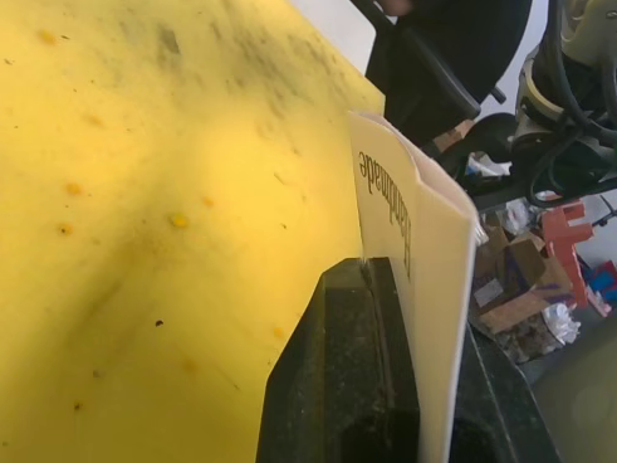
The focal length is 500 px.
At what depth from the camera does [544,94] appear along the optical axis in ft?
0.89

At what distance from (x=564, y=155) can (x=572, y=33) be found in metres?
0.08

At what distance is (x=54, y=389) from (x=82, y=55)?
0.416ft

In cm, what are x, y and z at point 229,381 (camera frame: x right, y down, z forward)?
(-2.4, 4.7, 15.3)

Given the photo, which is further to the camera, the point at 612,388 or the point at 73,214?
the point at 612,388

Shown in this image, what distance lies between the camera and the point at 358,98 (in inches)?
14.60

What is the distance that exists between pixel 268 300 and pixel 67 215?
0.07 meters

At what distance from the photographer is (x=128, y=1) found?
0.752 ft

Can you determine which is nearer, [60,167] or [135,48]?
[60,167]

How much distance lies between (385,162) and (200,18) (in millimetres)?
227

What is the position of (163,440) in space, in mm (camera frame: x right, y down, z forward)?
(-37, 54, 127)

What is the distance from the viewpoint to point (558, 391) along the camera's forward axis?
20.4 centimetres

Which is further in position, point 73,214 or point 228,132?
point 228,132

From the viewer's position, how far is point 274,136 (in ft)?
0.84

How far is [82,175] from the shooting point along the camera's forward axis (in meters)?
0.16

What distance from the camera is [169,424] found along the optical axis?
131 mm

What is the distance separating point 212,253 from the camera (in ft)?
0.59

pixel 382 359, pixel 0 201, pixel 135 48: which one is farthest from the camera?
pixel 135 48

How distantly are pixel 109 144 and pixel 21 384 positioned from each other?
0.09 m

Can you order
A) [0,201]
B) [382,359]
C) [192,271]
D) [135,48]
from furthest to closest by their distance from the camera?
[135,48]
[192,271]
[0,201]
[382,359]

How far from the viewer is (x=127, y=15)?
222 mm

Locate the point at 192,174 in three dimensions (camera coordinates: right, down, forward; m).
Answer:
(-0.044, -0.022, 0.194)

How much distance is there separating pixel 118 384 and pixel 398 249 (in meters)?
0.09
